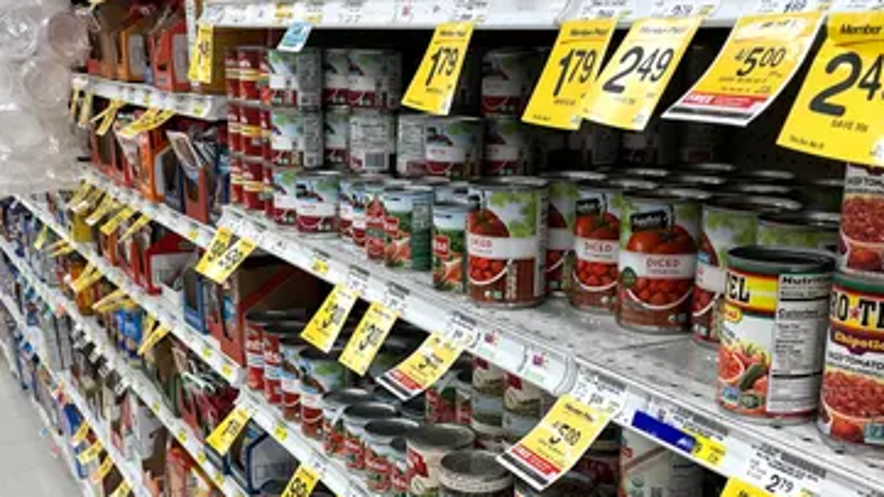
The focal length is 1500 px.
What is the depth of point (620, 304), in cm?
110.3
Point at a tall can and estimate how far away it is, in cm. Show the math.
Pixel: (775, 334)
Endpoints: (765, 419), (782, 250)
Apparent size = √((782 - 765)² + (419 - 250)²) = 170 px
Real size ≈ 10.0 cm
Distance from the camera = focal length × real size / apparent size = 1500 × 10.0 / 170 = 88.2 cm
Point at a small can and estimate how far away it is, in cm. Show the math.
Pixel: (860, 358)
Endpoints: (853, 446), (870, 272)
Apparent size = √((870 - 853)² + (446 - 272)²) = 175 px
Real size ≈ 9.7 cm
Distance from the camera = focal length × real size / apparent size = 1500 × 9.7 / 175 = 83.1 cm
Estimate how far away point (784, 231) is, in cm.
95.6
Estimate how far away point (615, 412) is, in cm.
98.1
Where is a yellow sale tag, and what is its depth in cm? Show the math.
Pixel: (750, 69)
Endpoints: (669, 118), (821, 13)
Apparent size = √((821 - 669)² + (118 - 13)²) = 185 px
Real size ≈ 9.9 cm
Distance from the camera = focal length × real size / apparent size = 1500 × 9.9 / 185 = 80.3 cm
